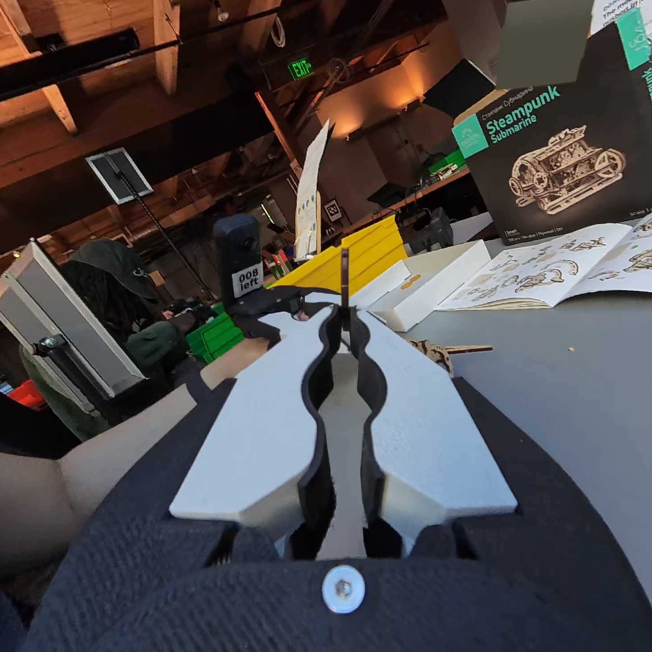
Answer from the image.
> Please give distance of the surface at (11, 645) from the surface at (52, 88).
4.835 m
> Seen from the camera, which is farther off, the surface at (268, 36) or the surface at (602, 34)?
The surface at (268, 36)
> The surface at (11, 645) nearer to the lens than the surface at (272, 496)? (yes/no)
No
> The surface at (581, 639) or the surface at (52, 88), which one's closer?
The surface at (581, 639)
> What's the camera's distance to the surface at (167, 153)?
4.910 m
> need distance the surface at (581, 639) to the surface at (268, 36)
6.261 m
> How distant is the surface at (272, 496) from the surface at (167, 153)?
5.704 m
